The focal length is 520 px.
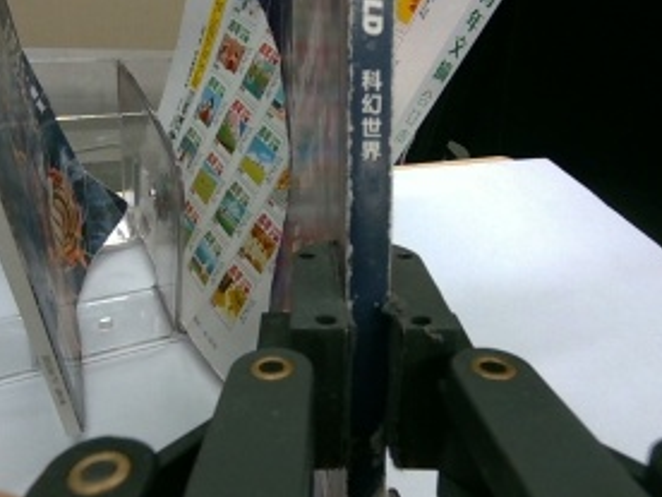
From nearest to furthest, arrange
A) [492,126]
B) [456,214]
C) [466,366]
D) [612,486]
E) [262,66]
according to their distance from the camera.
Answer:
[612,486], [466,366], [262,66], [456,214], [492,126]

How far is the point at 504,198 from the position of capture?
0.566 m

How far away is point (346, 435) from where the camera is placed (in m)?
0.082

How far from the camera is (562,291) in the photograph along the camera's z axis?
46.8 cm

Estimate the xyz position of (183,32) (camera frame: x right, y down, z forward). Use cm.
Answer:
(-9.7, -14.2, 33.5)

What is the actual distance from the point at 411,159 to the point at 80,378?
1.509 metres

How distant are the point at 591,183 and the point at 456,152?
18.65 inches

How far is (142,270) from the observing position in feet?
1.201

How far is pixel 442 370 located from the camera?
80mm

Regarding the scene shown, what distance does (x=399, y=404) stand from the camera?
82 millimetres

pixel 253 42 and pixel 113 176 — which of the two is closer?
pixel 253 42

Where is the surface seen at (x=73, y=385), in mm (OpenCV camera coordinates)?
(-127, 68, 250)

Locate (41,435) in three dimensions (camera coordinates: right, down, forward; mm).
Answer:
(-152, 99, 266)

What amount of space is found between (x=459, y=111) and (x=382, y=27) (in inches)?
62.94

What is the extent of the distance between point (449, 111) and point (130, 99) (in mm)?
1387

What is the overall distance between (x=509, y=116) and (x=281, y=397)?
5.015 ft

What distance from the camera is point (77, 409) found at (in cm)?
25.8

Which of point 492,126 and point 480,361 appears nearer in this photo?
point 480,361

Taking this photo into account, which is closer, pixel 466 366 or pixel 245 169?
pixel 466 366

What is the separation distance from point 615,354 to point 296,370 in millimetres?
426

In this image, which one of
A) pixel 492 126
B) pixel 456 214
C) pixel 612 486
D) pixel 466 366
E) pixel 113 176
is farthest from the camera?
pixel 492 126

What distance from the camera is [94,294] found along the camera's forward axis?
0.339 meters

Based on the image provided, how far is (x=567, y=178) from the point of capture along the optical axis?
63.5 cm
